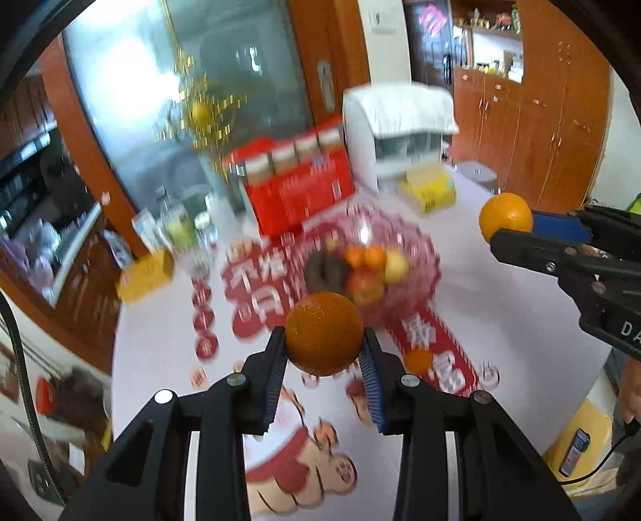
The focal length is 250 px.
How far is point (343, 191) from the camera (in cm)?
62.7
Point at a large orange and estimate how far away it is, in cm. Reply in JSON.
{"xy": [323, 326], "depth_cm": 10.0}
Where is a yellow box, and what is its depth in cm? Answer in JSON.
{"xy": [152, 272], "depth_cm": 53.8}
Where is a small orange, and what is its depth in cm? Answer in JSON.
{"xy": [375, 257], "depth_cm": 40.0}
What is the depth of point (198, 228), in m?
0.610
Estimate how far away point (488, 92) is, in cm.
116.2
